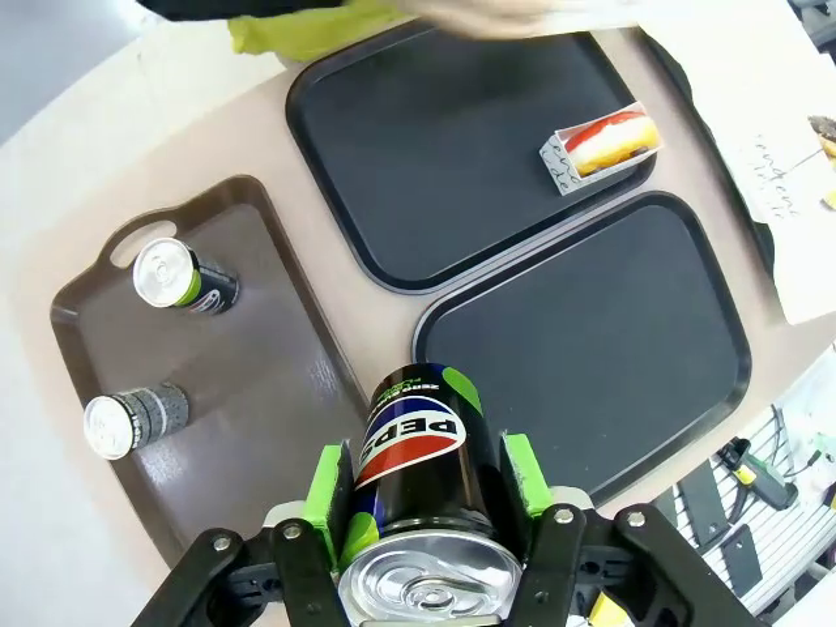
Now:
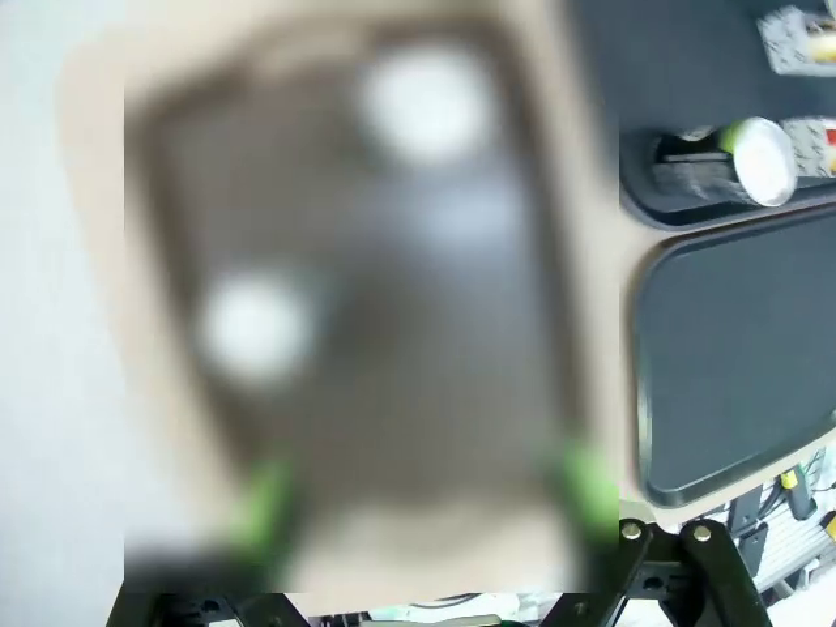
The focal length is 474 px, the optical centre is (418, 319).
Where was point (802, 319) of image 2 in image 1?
[629, 321]
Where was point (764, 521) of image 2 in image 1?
[742, 524]
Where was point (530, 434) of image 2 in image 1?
hidden
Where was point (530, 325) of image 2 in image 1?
[334, 401]
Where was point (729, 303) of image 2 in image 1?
[524, 334]
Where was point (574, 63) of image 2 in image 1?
[315, 191]
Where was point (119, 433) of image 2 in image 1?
[89, 533]
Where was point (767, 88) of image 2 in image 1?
[507, 129]
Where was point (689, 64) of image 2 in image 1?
[416, 148]
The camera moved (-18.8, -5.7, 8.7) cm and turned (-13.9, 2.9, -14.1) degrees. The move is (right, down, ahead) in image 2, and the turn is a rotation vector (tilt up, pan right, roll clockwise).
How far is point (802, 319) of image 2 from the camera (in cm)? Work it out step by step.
Same point in image 1: (629, 321)
Lens distortion: too large to triangulate
Estimated depth ≈ 36.4 cm
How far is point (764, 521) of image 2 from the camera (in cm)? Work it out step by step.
Same point in image 1: (742, 524)
Lens distortion: too large to triangulate
Estimated depth ≈ 62.6 cm
